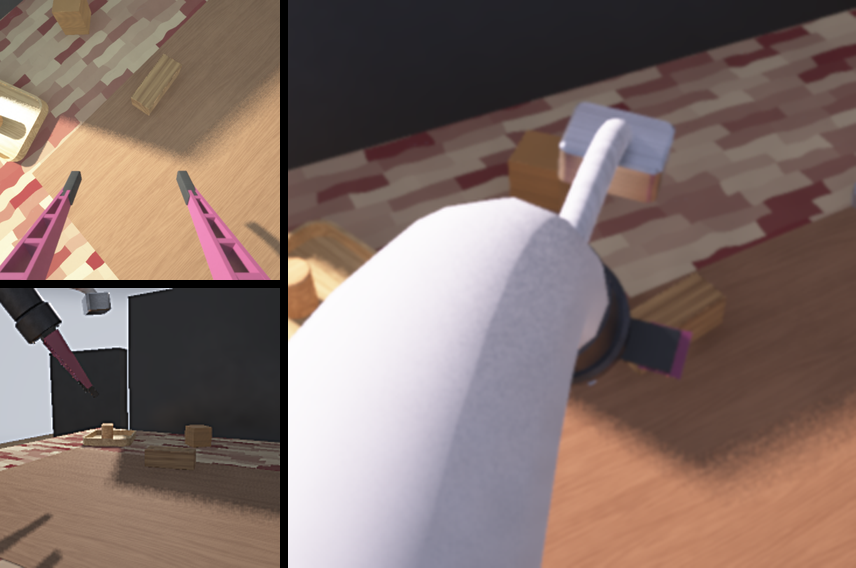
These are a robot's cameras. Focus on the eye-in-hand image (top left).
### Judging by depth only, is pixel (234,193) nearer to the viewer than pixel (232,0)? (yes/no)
yes

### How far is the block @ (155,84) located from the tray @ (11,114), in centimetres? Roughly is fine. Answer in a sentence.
The distance from the block @ (155,84) to the tray @ (11,114) is 24 cm.

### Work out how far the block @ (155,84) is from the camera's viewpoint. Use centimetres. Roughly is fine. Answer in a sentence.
The block @ (155,84) lies at roughly 22 cm from the camera.

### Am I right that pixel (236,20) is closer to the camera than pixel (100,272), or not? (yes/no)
no

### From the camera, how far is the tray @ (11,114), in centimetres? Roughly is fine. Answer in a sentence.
As far as I can tell, the tray @ (11,114) is 25 cm from the camera.

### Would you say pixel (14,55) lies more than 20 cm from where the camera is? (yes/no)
yes

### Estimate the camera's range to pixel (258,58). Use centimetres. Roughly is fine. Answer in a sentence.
Pixel (258,58) appears at a camera distance of 26 cm.

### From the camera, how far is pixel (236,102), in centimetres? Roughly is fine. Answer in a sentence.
The distance between the lens and pixel (236,102) is 25 cm.

